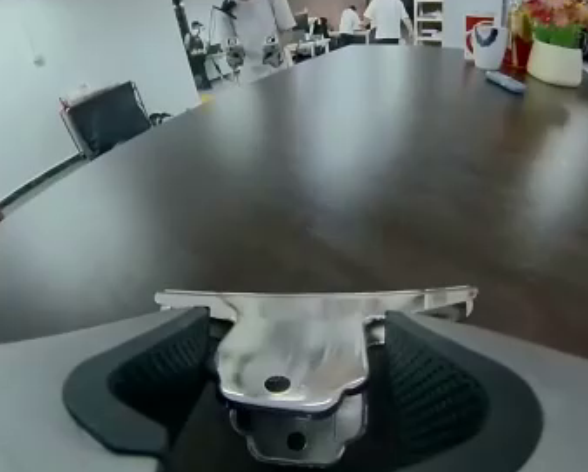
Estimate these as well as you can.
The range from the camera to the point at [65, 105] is 80.1 in.
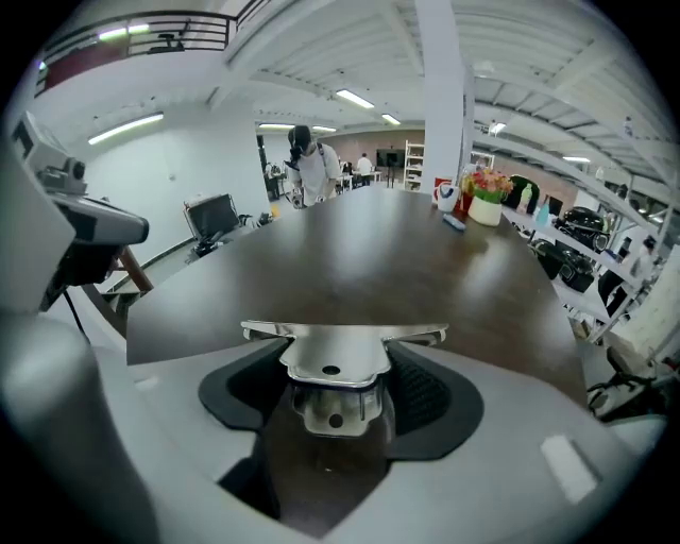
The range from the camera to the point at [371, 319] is 7.8 in.
